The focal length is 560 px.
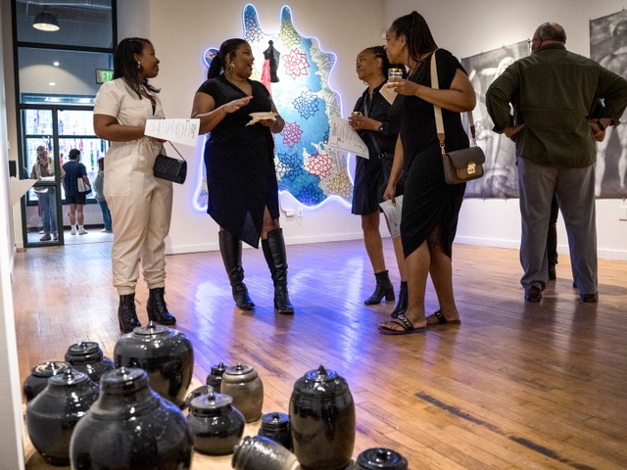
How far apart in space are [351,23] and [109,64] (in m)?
4.49

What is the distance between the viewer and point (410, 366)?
2.02m

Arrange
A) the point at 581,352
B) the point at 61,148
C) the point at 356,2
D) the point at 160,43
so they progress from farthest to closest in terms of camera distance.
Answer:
1. the point at 61,148
2. the point at 356,2
3. the point at 160,43
4. the point at 581,352

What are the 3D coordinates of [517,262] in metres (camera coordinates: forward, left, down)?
(4.80, -1.75, 0.24)

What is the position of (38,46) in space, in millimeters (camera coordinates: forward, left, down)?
(7888, 3893, -2671)

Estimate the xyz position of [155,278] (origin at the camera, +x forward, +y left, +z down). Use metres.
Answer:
(2.70, 0.77, 0.21)

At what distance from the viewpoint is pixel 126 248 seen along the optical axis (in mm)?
2549

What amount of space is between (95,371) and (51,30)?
32.1 ft

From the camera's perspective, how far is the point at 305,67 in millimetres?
7093

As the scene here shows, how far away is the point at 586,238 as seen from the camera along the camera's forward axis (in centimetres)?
317

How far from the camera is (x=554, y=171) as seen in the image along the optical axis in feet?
10.4

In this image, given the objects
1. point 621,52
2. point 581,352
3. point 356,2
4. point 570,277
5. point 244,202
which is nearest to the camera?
point 581,352

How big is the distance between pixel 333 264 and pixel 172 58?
314 centimetres

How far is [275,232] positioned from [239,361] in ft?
3.41

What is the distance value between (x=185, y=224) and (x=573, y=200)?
14.4 ft

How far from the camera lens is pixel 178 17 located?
20.7 ft

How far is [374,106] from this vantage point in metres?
3.17

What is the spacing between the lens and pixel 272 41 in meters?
6.84

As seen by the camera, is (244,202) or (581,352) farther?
(244,202)

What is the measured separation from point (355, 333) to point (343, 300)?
2.61ft

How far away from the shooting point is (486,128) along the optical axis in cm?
618

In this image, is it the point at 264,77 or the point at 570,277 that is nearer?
the point at 570,277

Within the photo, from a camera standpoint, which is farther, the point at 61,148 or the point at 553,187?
the point at 61,148
